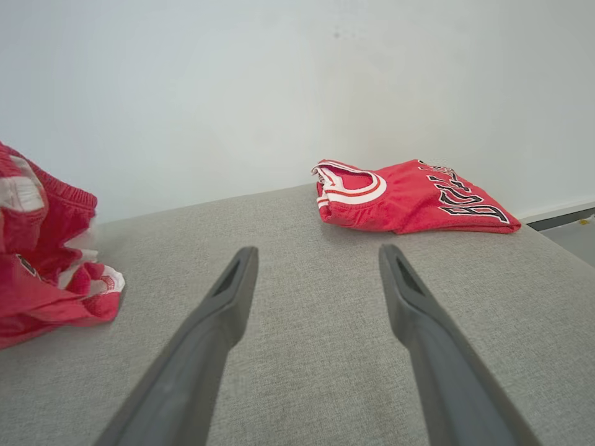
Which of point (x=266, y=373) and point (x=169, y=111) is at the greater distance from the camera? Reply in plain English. Of the pair point (x=266, y=373) and point (x=169, y=111), the one farther out is point (x=169, y=111).
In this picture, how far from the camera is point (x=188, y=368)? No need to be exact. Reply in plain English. The distance from the camera to point (x=188, y=368) comes out to 7 centimetres.
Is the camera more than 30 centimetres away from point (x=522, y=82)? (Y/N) Y.
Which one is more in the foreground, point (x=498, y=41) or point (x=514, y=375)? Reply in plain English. Looking at point (x=498, y=41) and point (x=514, y=375), the camera sits closer to point (x=514, y=375).
